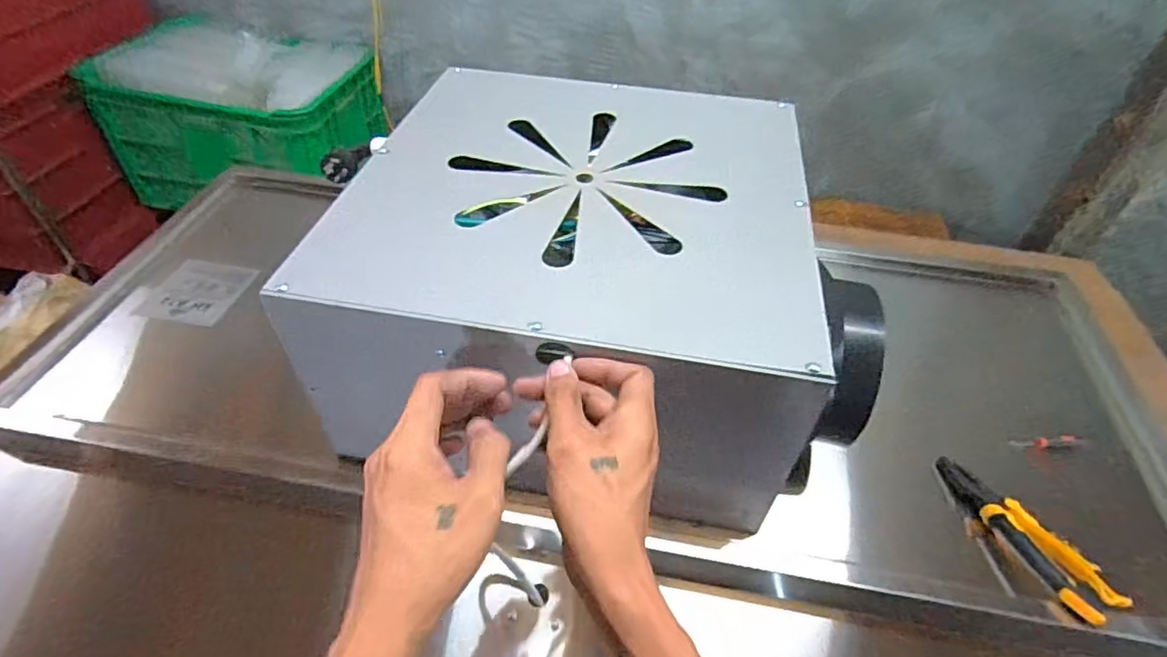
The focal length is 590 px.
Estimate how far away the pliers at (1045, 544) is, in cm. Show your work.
Edges: (935, 460), (1122, 610)
True span across the line of sight ≈ 21.2 cm
Span in the image = √((1122 − 935)² + (610 − 460)²) = 240 px
Distance from the camera = focal length × true span ÷ span in the image = 590 × 21.2 ÷ 240 = 52.1 cm
